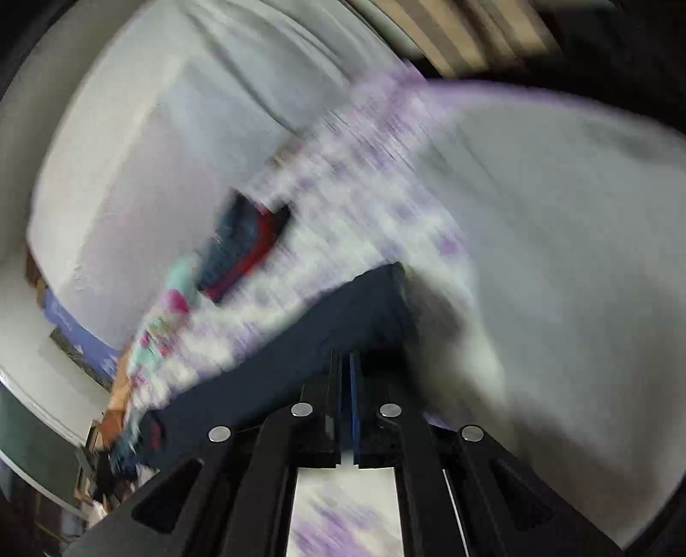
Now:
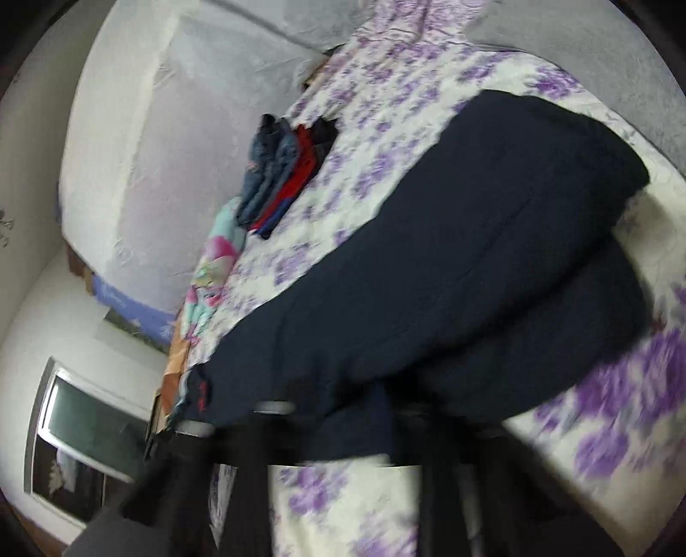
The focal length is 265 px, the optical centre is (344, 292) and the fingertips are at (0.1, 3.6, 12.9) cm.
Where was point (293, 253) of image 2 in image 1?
[243, 329]
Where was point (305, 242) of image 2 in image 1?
[252, 320]
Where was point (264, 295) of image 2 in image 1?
[213, 355]
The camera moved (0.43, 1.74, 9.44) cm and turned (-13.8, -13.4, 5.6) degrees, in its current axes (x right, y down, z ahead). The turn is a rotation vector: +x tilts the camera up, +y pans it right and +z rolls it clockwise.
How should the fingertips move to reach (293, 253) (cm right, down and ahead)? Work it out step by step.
Match in image 1: (243, 329)
Lens distortion: too large to triangulate
Depth by eye ≈ 32.5 cm
Right of the camera = (x - centre x) × depth / focal length = (293 - 344) × 32.5 / 265 = -6.3 cm
Down from the camera = (y - centre y) × depth / focal length = (253 - 292) × 32.5 / 265 = -4.8 cm
From the fingertips = (right, down, depth) - fingertips = (-6.3, -4.8, 32.5) - (0.1, 3.6, 12.9) = (-6.4, -8.4, 19.6) cm
Would closing now pinch that exact spot? no
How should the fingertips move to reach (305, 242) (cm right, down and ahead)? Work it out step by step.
Match in image 1: (252, 320)
Lens distortion: too large to triangulate
Depth by eye ≈ 31.3 cm
Right of the camera = (x - centre x) × depth / focal length = (305 - 344) × 31.3 / 265 = -4.6 cm
Down from the camera = (y - centre y) × depth / focal length = (242 - 292) × 31.3 / 265 = -5.9 cm
From the fingertips = (right, down, depth) - fingertips = (-4.6, -5.9, 31.3) - (0.1, 3.6, 12.9) = (-4.7, -9.5, 18.4) cm
Would closing now pinch that exact spot? no
